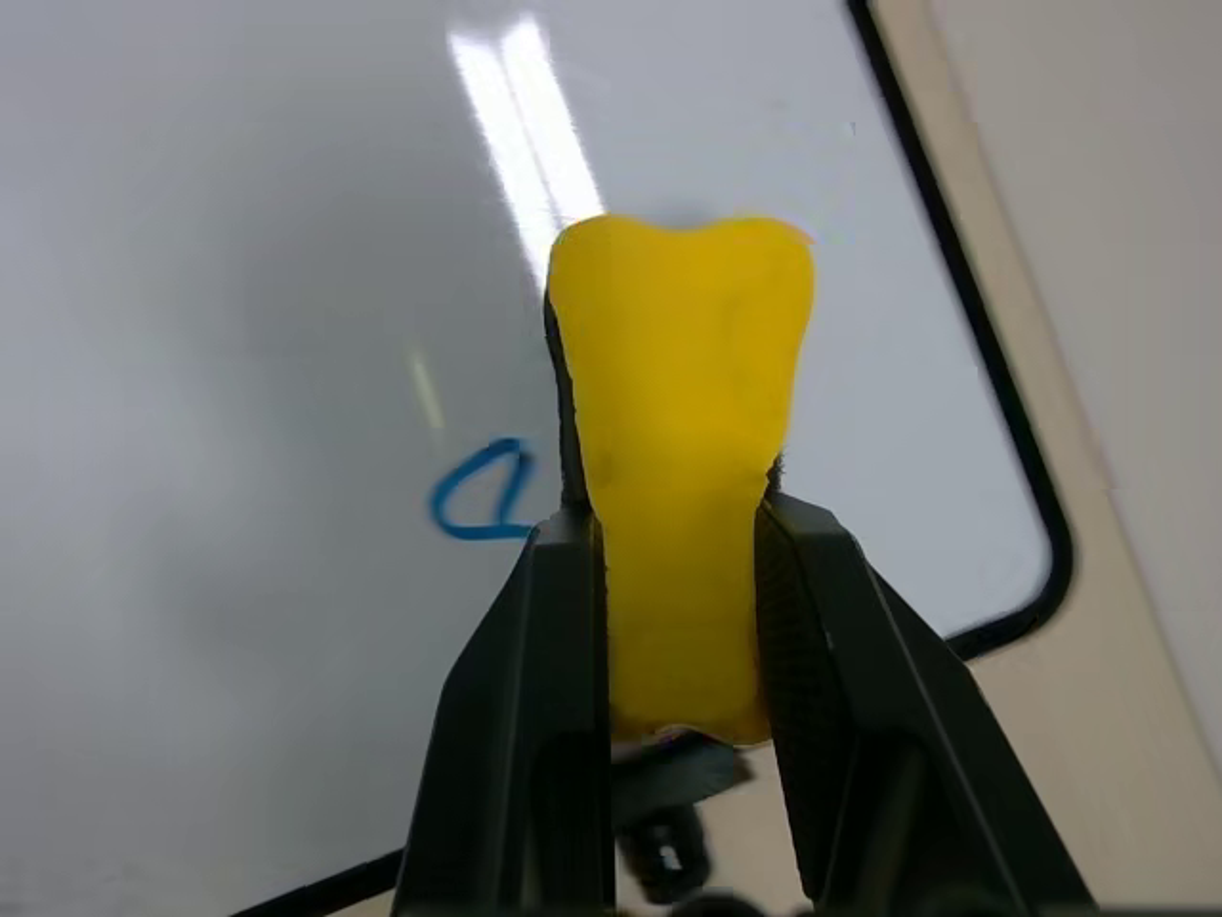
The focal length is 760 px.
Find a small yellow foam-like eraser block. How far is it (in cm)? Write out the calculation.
Pixel: (673, 516)
Edge pixels: (671, 727), (682, 230)
Span in the image = sqrt((682 - 671)^2 + (727 - 230)^2) = 497 px
Real span ≈ 6.2 cm
Depth = focal length * real span / span in the image = 760 * 6.2 / 497 = 9.5 cm
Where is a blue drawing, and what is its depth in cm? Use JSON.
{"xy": [480, 490], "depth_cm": 12.4}
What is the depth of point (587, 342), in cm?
9.5
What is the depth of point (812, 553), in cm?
7.6
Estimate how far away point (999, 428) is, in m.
0.136
